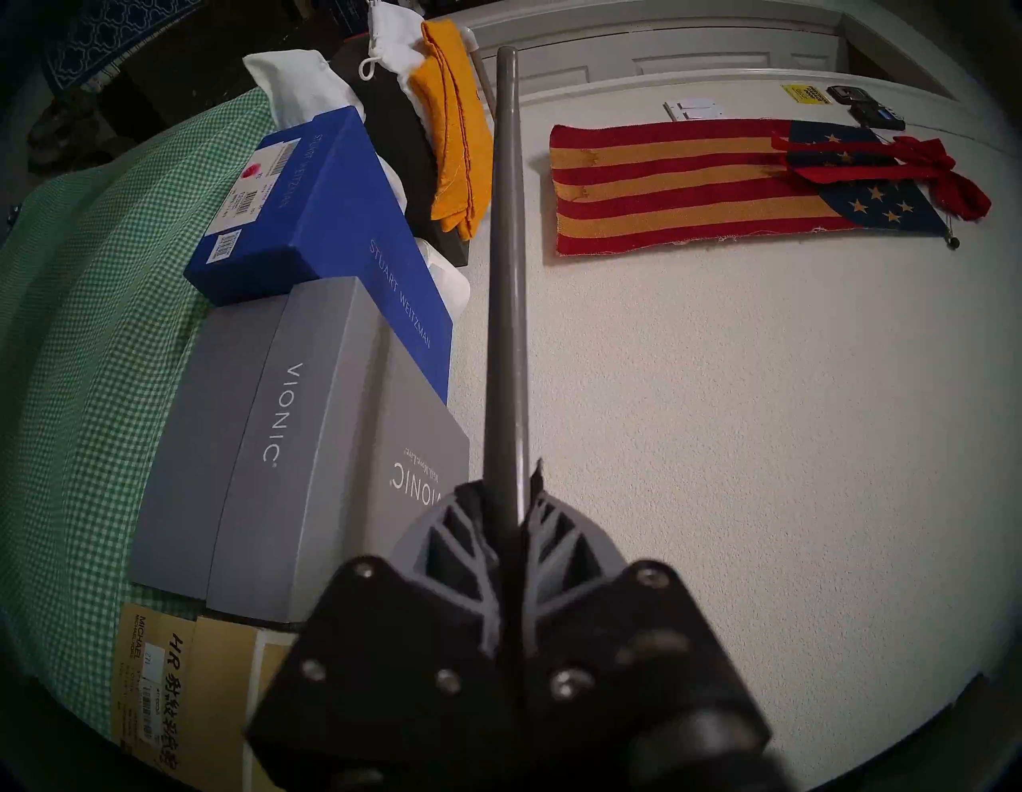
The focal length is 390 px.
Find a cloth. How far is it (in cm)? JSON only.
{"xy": [445, 81], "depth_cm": 37.4}
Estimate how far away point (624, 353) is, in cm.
52.5
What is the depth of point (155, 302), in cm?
29.4
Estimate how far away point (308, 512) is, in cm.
16.1
